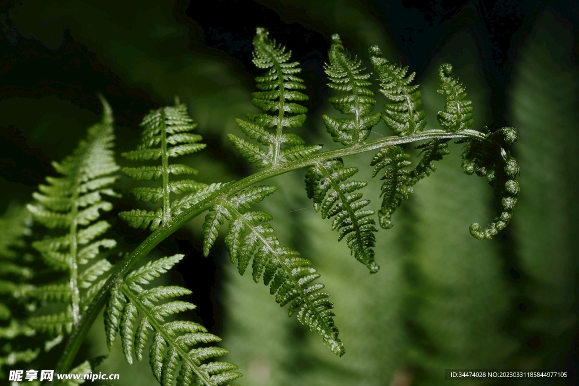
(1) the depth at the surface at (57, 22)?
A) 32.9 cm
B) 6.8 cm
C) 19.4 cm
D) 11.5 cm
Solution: C
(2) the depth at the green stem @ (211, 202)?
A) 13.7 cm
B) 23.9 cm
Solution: A
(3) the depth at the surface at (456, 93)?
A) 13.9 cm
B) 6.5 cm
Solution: A
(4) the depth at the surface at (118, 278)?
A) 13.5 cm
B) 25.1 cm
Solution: A
